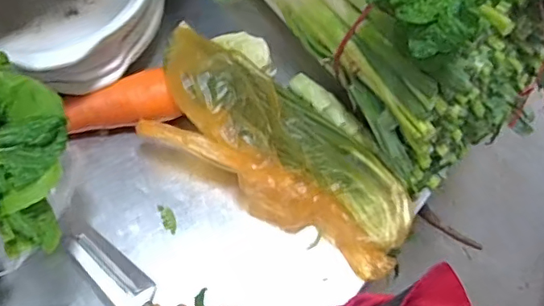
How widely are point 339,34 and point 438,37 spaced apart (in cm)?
19.1

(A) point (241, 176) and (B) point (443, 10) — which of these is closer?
(B) point (443, 10)

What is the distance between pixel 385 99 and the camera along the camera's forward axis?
2.157 ft

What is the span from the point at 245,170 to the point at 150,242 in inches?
6.14

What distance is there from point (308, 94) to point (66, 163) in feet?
1.123

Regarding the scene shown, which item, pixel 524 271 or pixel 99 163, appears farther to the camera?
pixel 524 271

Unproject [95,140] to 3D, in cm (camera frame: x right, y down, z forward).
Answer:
(-24.3, -1.7, 73.5)

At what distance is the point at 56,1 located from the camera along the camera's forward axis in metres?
0.743

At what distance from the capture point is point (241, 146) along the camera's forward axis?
63.9cm

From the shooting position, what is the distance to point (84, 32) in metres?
0.677

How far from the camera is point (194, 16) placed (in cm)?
87.7

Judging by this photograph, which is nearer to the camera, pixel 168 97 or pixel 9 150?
pixel 9 150

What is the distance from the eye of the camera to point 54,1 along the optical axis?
0.741m

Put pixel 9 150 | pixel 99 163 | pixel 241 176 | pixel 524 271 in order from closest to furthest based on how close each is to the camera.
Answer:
pixel 9 150, pixel 241 176, pixel 99 163, pixel 524 271

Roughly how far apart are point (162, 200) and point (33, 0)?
32.5 centimetres

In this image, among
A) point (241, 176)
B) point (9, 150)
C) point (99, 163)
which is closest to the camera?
point (9, 150)

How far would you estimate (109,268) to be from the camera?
0.658m

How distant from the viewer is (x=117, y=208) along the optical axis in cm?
69.7

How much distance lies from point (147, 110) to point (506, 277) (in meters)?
1.299

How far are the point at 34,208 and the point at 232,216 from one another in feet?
0.863

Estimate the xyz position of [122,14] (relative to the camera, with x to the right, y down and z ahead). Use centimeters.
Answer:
(-19.3, -17.9, 69.1)

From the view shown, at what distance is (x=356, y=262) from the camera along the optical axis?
672 mm

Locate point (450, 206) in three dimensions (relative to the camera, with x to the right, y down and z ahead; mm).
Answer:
(562, 169, 1687)
